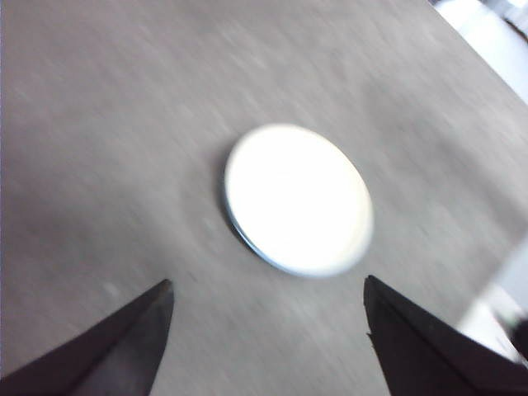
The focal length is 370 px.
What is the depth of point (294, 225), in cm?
48.2
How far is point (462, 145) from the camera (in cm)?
68.8
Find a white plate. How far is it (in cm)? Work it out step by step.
Pixel: (297, 199)
Opposite edges: (237, 141), (357, 261)
Apparent size = sqrt((357 - 237)**2 + (261 - 141)**2) = 170 px
Real size ~ 22.6 cm
Distance = focal length * real size / apparent size = 370 * 22.6 / 170 = 49.2 cm
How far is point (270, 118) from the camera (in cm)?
55.9
